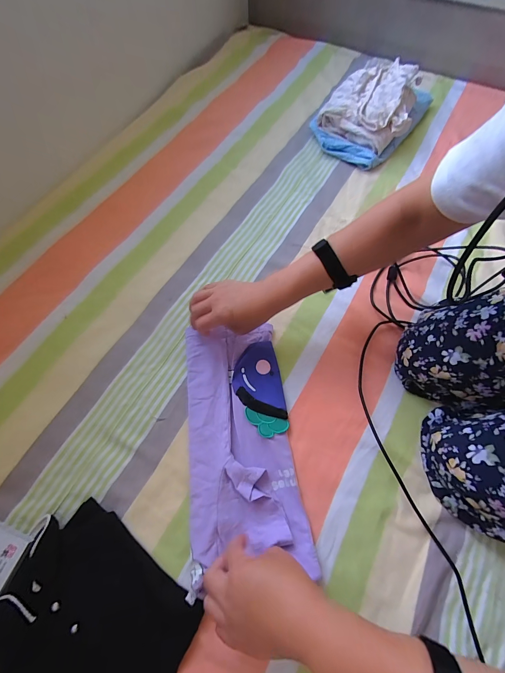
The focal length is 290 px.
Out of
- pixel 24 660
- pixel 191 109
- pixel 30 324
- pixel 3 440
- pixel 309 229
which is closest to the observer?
pixel 24 660

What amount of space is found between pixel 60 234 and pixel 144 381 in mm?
443

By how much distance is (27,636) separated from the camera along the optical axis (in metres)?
0.339

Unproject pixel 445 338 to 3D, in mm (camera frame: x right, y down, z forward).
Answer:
(277, 3, 412)

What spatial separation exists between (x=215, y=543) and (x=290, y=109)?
1.025 m

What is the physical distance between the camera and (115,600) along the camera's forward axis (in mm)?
361

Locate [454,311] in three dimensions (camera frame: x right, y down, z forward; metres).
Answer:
(0.302, -0.037, 0.428)

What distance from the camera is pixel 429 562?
0.391 meters

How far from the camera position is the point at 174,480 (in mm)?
433

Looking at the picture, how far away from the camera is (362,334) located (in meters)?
0.523

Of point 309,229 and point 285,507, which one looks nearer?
point 285,507

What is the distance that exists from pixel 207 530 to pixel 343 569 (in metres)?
0.192

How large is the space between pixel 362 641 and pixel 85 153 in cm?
89.0

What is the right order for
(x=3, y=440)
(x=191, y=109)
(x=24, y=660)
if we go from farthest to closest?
(x=191, y=109) → (x=3, y=440) → (x=24, y=660)

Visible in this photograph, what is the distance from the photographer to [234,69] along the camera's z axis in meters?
0.873

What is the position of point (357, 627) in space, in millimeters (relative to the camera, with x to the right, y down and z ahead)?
(90, 250, 246)

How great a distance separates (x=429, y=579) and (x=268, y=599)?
0.261m

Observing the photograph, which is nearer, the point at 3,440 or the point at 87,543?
the point at 87,543

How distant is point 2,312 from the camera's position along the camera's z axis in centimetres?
51.2

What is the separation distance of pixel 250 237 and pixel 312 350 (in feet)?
0.918

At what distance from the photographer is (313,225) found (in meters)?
0.641

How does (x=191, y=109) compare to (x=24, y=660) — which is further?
(x=191, y=109)

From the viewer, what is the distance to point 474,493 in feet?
1.181
